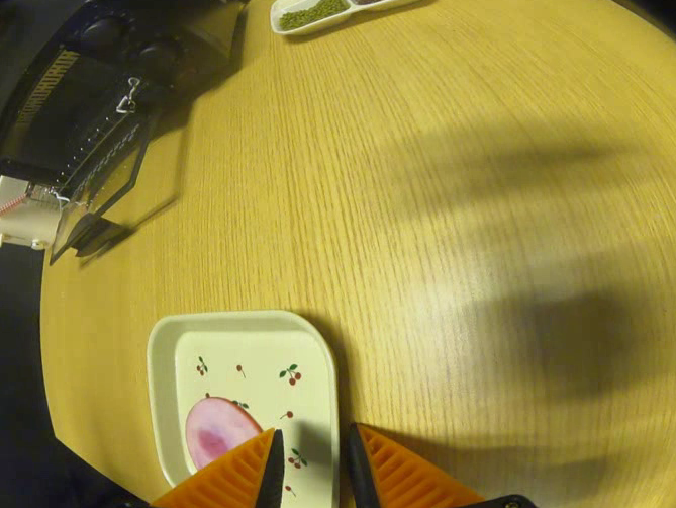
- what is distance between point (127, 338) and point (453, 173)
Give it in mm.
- About 285 mm
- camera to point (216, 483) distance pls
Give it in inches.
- About 3.0 in
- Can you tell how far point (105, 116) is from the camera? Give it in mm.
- About 259 mm
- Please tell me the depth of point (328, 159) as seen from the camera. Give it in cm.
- About 17.4 cm
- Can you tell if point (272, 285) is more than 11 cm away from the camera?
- Yes
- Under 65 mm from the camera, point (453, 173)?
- No
